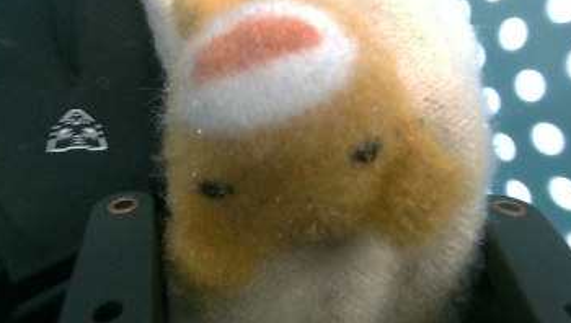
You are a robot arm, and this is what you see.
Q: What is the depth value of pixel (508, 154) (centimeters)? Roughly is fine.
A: 11 cm
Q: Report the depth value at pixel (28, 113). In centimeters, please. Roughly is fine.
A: 10 cm
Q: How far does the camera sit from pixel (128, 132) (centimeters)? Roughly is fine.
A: 11 cm
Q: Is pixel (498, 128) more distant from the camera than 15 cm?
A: nope
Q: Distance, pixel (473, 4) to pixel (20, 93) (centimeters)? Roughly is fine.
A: 14 cm
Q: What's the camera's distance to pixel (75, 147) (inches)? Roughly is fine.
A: 4 in
